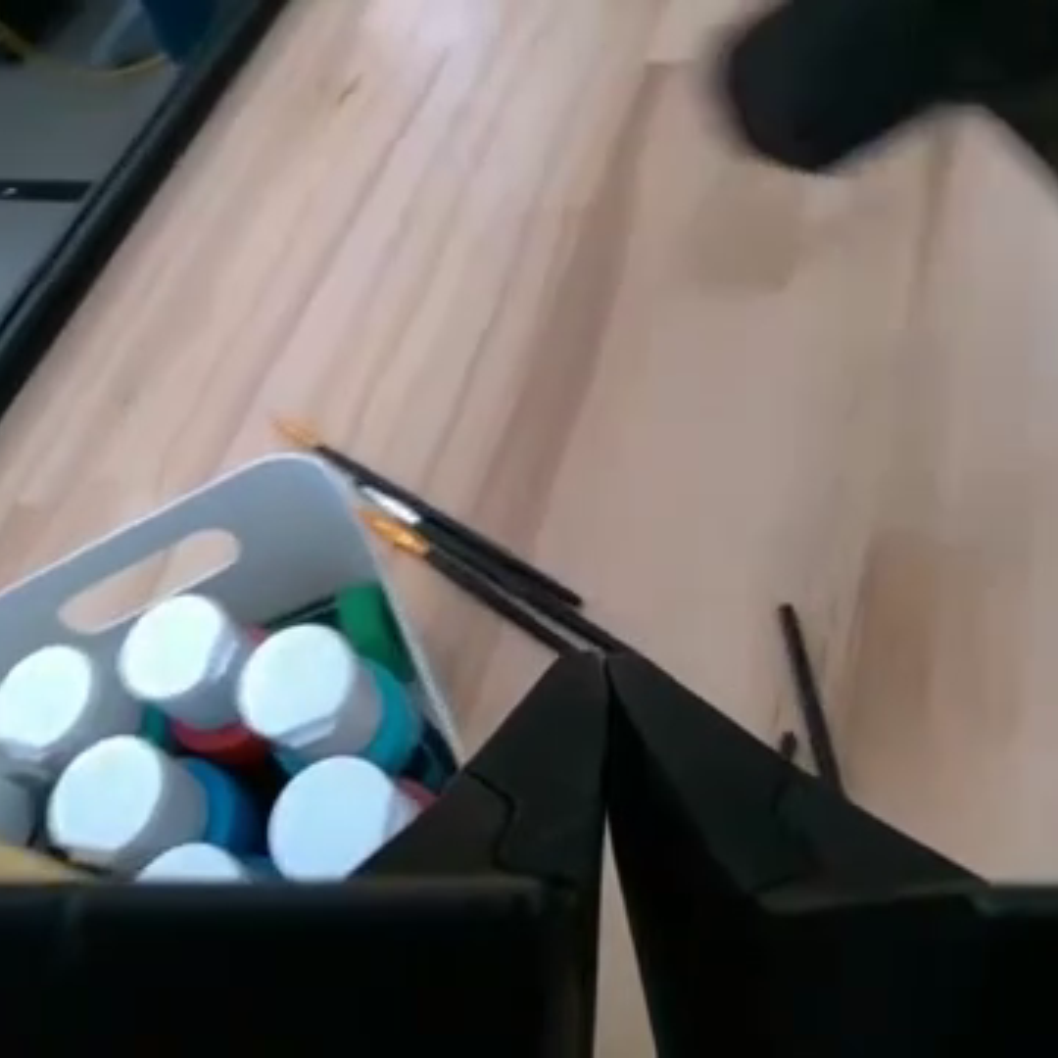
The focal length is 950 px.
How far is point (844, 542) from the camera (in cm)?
30.6
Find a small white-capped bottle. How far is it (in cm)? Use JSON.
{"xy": [63, 706], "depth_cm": 21.7}
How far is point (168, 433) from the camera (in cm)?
41.0
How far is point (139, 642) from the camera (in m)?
0.22
